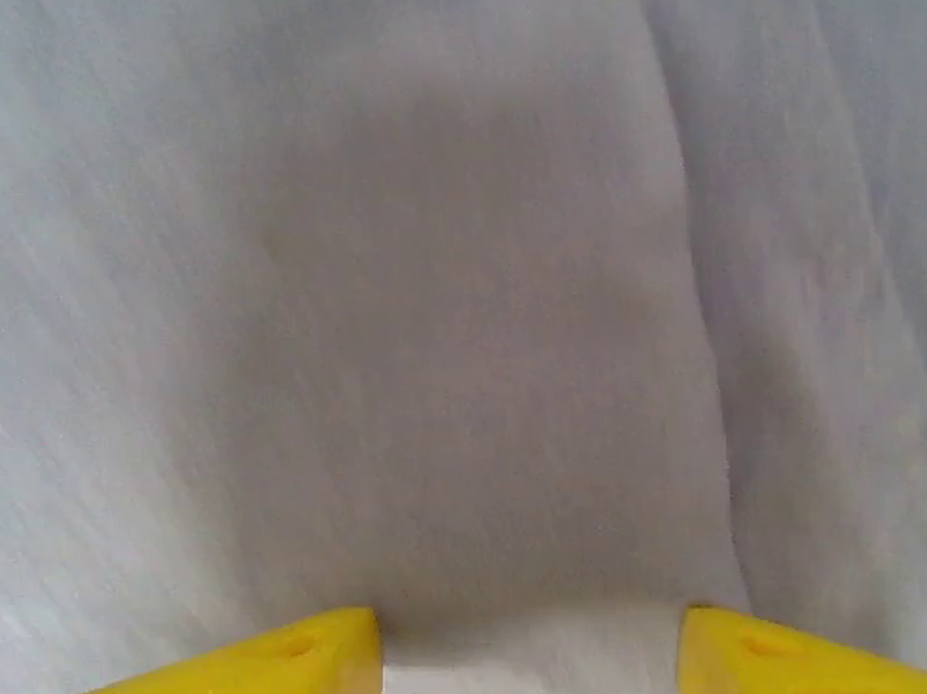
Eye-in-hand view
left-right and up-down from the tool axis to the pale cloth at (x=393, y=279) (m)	0.016 left / 0.042 up
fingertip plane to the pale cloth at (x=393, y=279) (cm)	1.6
